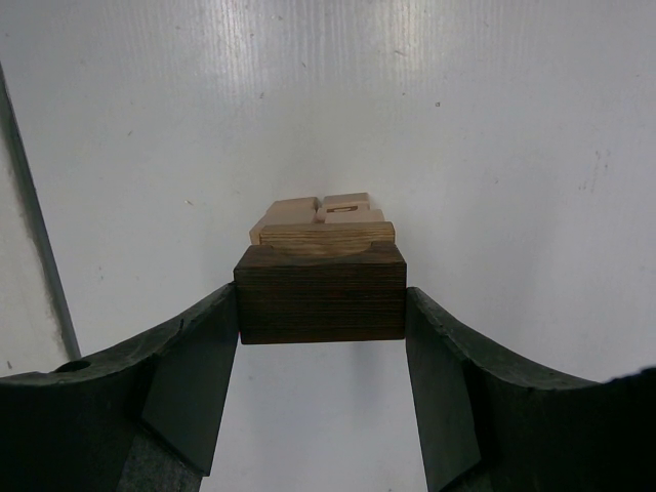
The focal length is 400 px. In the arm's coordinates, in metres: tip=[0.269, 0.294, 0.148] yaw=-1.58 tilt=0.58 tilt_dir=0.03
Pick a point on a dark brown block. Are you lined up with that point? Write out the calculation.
Dark brown block: at (294, 299)
Where the gripper would land: (321, 293)
Offset right in the picture ~ -0.009 m
Offset up in the picture ~ 0.002 m
Picture right, in the arm's axes = (cos(yaw), sin(yaw)) = (cos(-1.58), sin(-1.58)) = (-0.009, -1.000)
Picture up, in the arm's axes = (-sin(yaw), cos(yaw)) = (1.000, -0.009)
Move = offset right * picture right + offset up * picture up = -0.009 * (-0.009, -1.000) + 0.002 * (1.000, -0.009) = (0.002, 0.009) m
Target = tip + move = (0.269, 0.294) + (0.002, 0.009) = (0.271, 0.303) m
Length of the move = sqrt(0.002**2 + 0.009**2) = 0.009 m
Lined up (within 0.02 m)? 0.009 < 0.02, so yes
